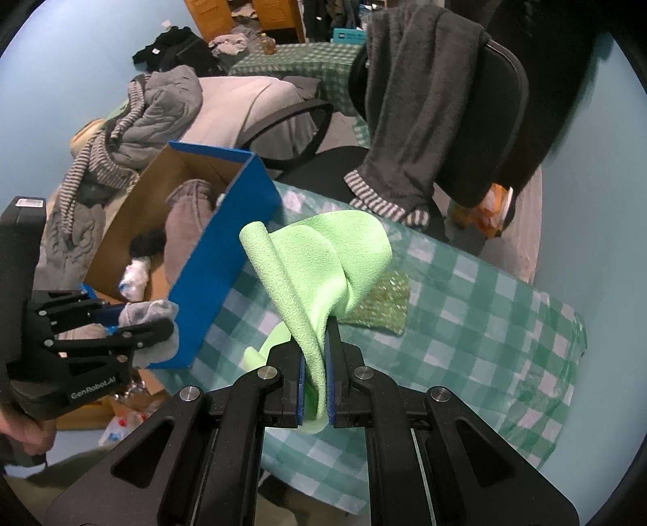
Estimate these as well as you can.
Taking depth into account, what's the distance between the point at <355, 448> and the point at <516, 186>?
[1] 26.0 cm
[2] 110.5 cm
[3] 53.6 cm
2
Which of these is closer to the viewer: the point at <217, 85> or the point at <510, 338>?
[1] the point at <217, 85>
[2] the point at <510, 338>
2
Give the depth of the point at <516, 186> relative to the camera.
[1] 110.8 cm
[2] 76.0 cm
2
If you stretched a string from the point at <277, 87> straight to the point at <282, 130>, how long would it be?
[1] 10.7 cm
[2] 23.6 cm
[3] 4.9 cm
2
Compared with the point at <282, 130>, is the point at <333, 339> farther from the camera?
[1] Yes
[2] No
2
